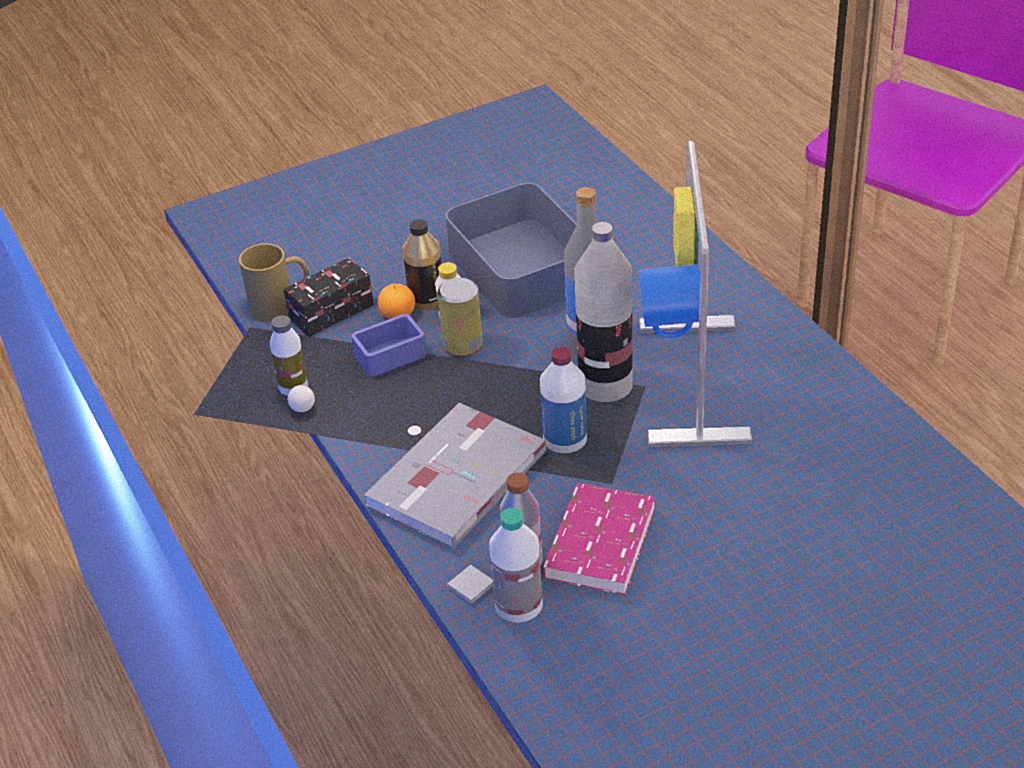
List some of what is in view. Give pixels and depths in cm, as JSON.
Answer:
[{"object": "bottle", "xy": [604, 317], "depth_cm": 246.8}, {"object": "mug", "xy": [267, 280], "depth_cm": 272.9}]

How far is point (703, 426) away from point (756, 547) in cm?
26.7

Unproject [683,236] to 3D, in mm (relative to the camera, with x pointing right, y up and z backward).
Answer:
(255, 219, -2390)

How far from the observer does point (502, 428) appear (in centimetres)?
251.4

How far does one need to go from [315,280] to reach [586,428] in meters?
0.575

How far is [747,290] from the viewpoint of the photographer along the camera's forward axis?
2781mm

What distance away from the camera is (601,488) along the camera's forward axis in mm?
2401

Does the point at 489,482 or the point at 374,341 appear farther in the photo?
the point at 374,341

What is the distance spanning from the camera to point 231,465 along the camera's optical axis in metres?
3.749

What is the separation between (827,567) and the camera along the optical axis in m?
2.292

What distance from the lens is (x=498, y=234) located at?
9.646 feet

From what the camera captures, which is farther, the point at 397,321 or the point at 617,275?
the point at 397,321

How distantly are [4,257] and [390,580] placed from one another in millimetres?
1383

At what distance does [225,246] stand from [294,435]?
3.051 ft

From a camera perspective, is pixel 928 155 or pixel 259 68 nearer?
pixel 928 155

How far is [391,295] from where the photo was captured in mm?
2735

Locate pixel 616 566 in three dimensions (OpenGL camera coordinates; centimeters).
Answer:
(14.8, -25.9, -228.2)

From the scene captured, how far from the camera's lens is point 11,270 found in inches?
89.12
